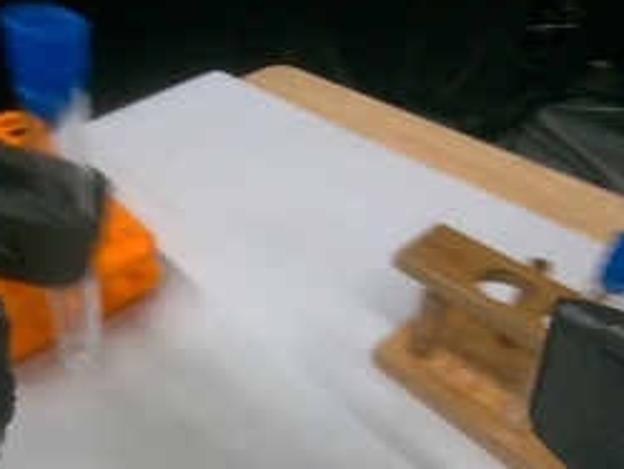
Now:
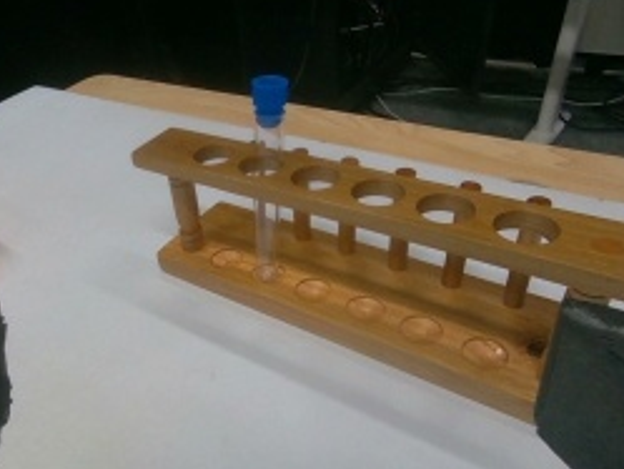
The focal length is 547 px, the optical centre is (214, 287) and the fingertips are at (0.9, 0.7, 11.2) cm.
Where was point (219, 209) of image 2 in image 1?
[457, 313]
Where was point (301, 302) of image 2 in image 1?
out of view
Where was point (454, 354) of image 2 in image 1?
out of view
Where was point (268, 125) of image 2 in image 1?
[617, 291]
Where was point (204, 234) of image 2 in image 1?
[436, 341]
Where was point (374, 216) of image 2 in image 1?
out of view
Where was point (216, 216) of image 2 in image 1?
[452, 320]
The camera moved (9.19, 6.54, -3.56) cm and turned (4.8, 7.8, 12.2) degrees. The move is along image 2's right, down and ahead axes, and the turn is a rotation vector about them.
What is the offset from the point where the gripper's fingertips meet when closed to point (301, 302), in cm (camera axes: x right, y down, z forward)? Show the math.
Match in image 1: out of view, so can't triangulate
Depth by eye ≈ 29.4 cm
Right of the camera = (x - centre x) * depth / focal length = (301 - 214) * 29.4 / 547 = 4.7 cm
Down from the camera = (y - centre y) * depth / focal length = (302 - 287) * 29.4 / 547 = 0.8 cm
Offset = (right, down, depth) - fingertips = (4.7, 0.8, 29.4) - (0.9, 0.7, 11.2) = (3.8, 0.1, 18.2) cm
Between the fingers? no
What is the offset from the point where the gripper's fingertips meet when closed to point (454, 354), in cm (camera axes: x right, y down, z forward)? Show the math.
Match in image 1: out of view, so can't triangulate
Depth by eye ≈ 25.2 cm
Right of the camera = (x - centre x) * depth / focal length = (454 - 214) * 25.2 / 547 = 11.1 cm
Down from the camera = (y - centre y) * depth / focal length = (354 - 287) * 25.2 / 547 = 3.1 cm
Offset = (right, down, depth) - fingertips = (11.1, 3.1, 25.2) - (0.9, 0.7, 11.2) = (10.2, 2.4, 14.0) cm
Between the fingers? no
